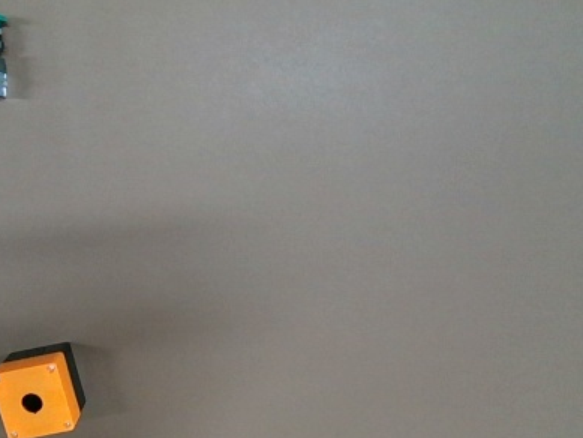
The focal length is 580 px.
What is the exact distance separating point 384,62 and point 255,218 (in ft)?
0.69

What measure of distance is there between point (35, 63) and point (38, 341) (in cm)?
30.0

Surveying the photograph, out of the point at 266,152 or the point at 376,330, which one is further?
the point at 376,330

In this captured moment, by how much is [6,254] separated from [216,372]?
0.27 metres

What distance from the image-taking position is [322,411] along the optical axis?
2.221ft

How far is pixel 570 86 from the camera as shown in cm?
65.8

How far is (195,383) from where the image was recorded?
0.65 metres

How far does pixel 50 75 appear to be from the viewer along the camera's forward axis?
58.4cm

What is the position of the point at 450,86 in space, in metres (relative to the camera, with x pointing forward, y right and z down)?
(0.641, 0.164, -0.138)

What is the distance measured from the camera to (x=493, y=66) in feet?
2.11

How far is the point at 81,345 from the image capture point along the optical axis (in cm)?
62.7

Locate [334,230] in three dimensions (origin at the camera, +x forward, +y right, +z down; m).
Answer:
(0.647, 0.046, 0.013)

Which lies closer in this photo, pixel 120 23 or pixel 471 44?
pixel 120 23

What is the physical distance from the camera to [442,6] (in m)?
0.63

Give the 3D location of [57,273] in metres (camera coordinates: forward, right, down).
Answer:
(0.613, -0.257, 0.060)

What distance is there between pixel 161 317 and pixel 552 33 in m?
0.51

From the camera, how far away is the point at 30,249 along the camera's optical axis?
605 mm

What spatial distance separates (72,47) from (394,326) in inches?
18.15

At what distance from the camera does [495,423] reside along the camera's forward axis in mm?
707

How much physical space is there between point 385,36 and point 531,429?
0.49 metres

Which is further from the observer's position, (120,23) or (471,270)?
(471,270)
